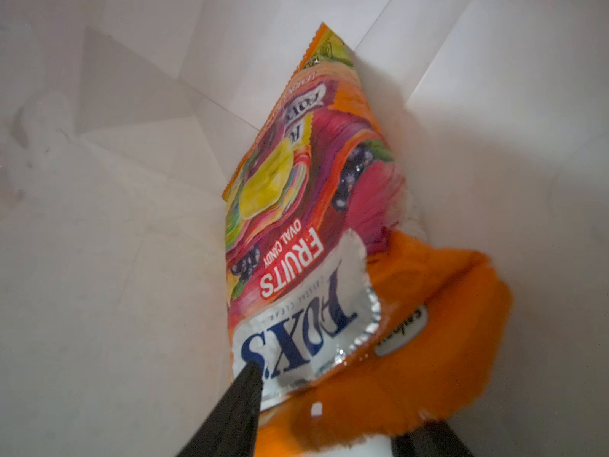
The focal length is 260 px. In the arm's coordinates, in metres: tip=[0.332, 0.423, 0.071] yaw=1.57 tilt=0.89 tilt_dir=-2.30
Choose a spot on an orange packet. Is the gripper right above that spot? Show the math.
Orange packet: at (300, 237)
Going straight down, the gripper lands at: (320, 373)
Offset right in the image ≈ -0.014 m
Offset up in the image ≈ 0.047 m
Image right, in the arm's axes = (cos(yaw), sin(yaw)) = (cos(1.57), sin(1.57)) = (0.001, 1.000)
Image up, in the arm's axes = (-sin(yaw), cos(yaw)) = (-1.000, 0.001)
Move = offset right × image right + offset up × image up = -0.014 × (0.001, 1.000) + 0.047 × (-1.000, 0.001) = (-0.047, -0.014) m
Target = tip + move = (0.332, 0.423) + (-0.047, -0.014) = (0.285, 0.409) m
Distance to move = √((-0.047)² + (-0.014)²) = 0.049 m
Lined up (within 0.02 m)? 0.049 ≥ 0.02, so no
